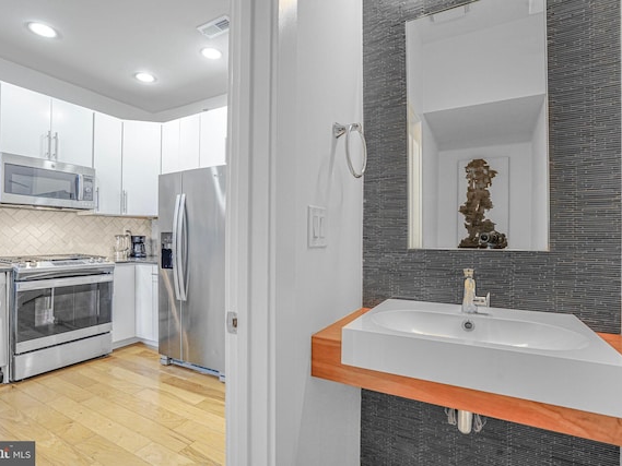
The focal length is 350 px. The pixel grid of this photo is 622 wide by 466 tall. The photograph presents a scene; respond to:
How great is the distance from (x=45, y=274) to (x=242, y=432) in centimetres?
261

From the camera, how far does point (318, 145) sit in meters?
1.20

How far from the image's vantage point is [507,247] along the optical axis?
134cm

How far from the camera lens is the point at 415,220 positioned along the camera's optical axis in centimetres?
149

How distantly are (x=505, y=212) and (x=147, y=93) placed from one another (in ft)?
11.9

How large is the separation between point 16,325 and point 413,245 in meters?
2.92

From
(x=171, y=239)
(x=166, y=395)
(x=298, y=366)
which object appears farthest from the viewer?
(x=171, y=239)

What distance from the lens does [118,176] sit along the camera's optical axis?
3426 millimetres

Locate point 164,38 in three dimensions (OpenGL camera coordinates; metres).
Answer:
(-1.12, 1.49, -2.63)

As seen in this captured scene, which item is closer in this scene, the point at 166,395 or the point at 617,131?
the point at 617,131

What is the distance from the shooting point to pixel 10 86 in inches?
105

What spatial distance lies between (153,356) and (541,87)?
137 inches

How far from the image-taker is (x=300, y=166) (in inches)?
42.2

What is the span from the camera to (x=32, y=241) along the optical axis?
3.11m

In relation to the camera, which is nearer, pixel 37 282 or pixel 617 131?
pixel 617 131

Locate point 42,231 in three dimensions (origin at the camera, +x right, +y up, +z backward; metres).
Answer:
(-2.48, 0.01, -3.17)

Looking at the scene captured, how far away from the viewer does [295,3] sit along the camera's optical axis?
1.01 m

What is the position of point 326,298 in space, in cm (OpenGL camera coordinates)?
(5, -24, -124)

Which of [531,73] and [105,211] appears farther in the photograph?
[105,211]

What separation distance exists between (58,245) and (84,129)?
3.69 feet

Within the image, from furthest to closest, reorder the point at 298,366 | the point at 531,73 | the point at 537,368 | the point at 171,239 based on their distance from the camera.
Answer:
the point at 171,239 → the point at 531,73 → the point at 298,366 → the point at 537,368

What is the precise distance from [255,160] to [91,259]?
9.68 feet

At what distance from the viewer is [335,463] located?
1300 mm
